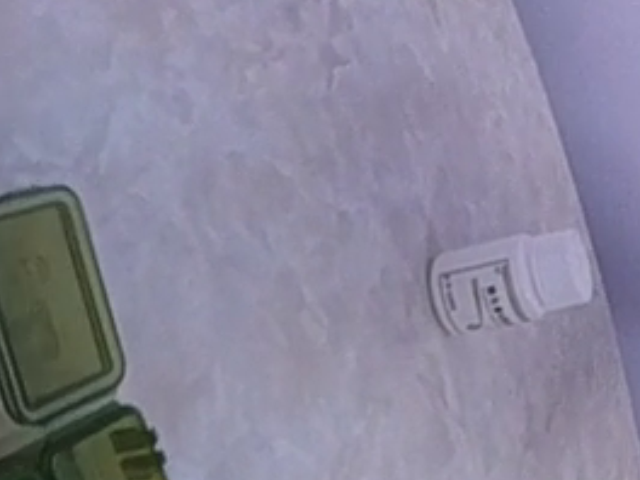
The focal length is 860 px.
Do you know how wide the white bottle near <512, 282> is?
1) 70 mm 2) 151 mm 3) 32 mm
3) 32 mm

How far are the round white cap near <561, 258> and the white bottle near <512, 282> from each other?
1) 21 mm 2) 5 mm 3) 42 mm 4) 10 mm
1) 21 mm

